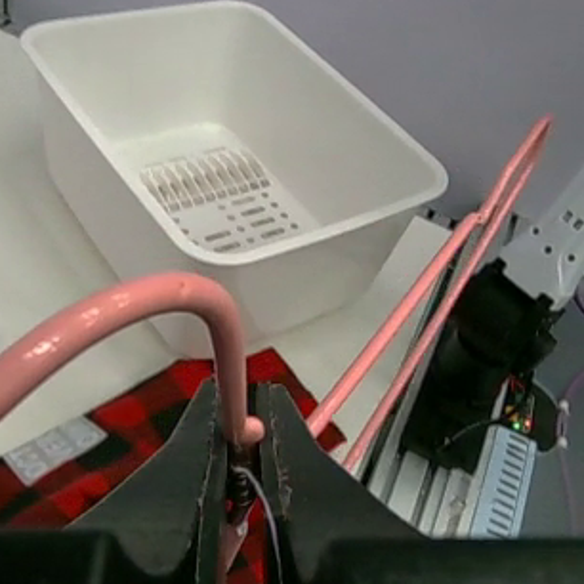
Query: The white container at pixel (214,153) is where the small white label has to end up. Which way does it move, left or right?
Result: right
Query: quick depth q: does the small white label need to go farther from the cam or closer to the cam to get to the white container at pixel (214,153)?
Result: farther
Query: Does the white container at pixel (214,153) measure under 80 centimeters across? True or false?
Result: true
